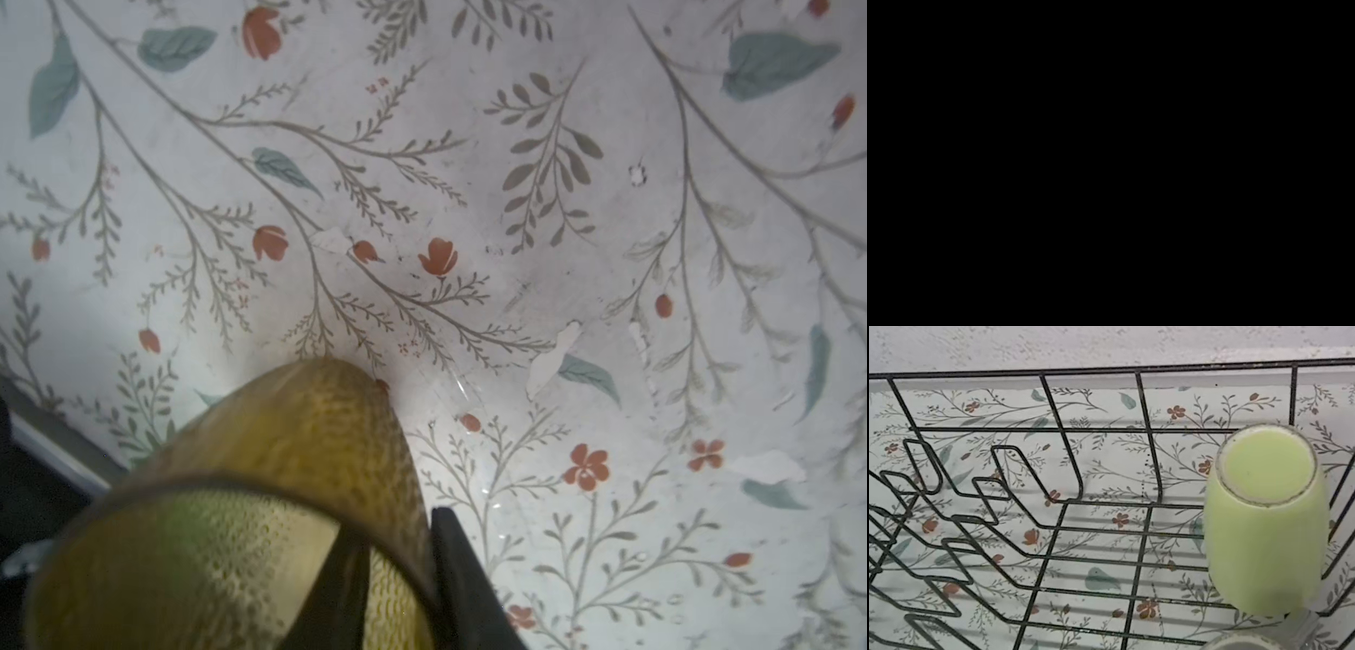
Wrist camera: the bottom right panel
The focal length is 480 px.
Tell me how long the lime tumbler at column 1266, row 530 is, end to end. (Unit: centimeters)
11.8 centimeters end to end.
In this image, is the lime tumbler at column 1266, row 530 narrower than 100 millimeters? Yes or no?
yes
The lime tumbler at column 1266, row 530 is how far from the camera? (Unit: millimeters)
Close to 260 millimeters.
